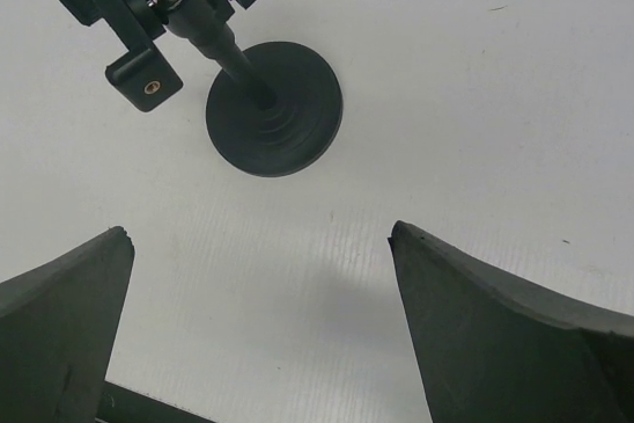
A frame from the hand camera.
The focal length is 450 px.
Q: How big is the sideways gap from the hand to the stand at pixel <275, 111>, and which way? Reply in plain English.
A: The left/right displacement of the stand at pixel <275, 111> relative to the tool tip is 0.009 m right.
Q: How far does the hand have to reach forward to get level with the stand at pixel <275, 111>? Reply in plain English.
A: Along the gripper's pointing direction, the stand at pixel <275, 111> lies ahead of the fingertips by 0.181 m.
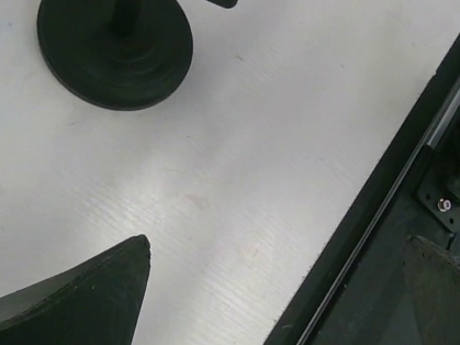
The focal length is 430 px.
Q: How big is the sideways gap from the hand to the phone stand at pixel <114, 35>, and which way? Reply in plain English.
A: The left/right displacement of the phone stand at pixel <114, 35> relative to the tool tip is 0.120 m left.
Q: How far does the hand have to reach forward to get level with the phone stand at pixel <114, 35>? Reply in plain English.
A: Along the gripper's pointing direction, the phone stand at pixel <114, 35> lies ahead of the fingertips by 0.208 m.
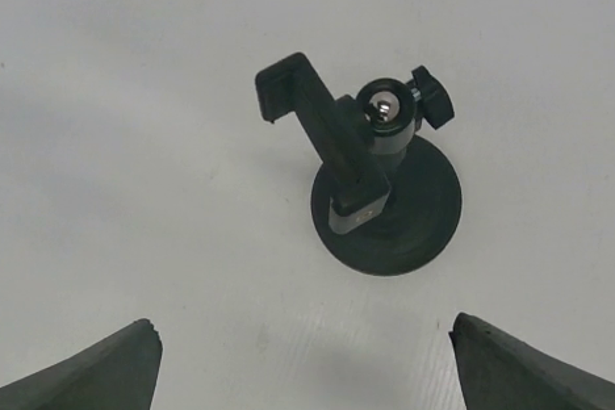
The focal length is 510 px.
Q: How big is the sideways gap from the hand to the phone stand at pixel <381, 195>, and which way? Reply in plain English.
A: The left/right displacement of the phone stand at pixel <381, 195> relative to the tool tip is 0.030 m right.
Q: How far does the hand have to reach forward to get level with the phone stand at pixel <381, 195>? Reply in plain English.
A: Along the gripper's pointing direction, the phone stand at pixel <381, 195> lies ahead of the fingertips by 0.070 m.
